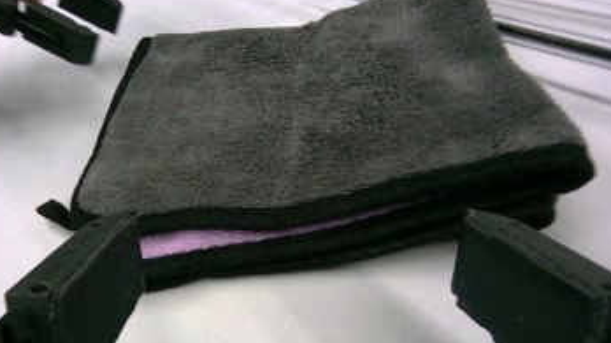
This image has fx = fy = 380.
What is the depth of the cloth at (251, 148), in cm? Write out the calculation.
Actual size: about 20.1 cm
Opposite edges: (81, 179), (546, 96)
Size in the image = sqrt((546 - 81)^2 + (179 - 96)^2) = 472 px
Depth = focal length * actual size / size in the image = 380 * 20.1 / 472 = 16.2 cm
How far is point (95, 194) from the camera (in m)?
0.18
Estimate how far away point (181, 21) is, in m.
0.31
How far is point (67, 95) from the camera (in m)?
0.29
